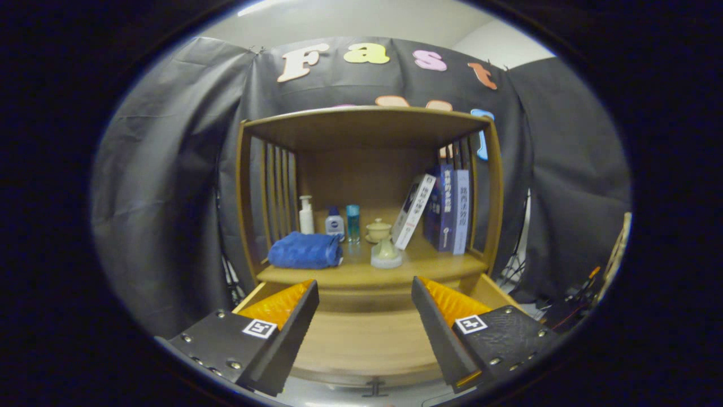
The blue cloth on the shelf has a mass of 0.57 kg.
What depth does the camera see the slim teal bottle at (353, 223) at, in m?
=> Approx. 0.588 m.
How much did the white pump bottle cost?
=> The photo doesn't show what the white pump bottle cost, so I can't tell.
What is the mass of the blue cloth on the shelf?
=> The blue cloth on the shelf has a mass of 0.57 kg.
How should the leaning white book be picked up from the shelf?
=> Grip it firmly across its spine and lift it slowly, keeping it clear of the small items beside it and steadying the books it rests against.
How far away from the viewer does the white pump bottle at (306, 215) sit, in m?
=> Approx. 0.579 m.
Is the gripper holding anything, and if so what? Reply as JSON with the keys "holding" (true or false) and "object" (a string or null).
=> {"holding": false, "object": null}
What's the distance to the wooden top board at (367, 125) from the camera position, in m?
=> Approx. 0.386 m.
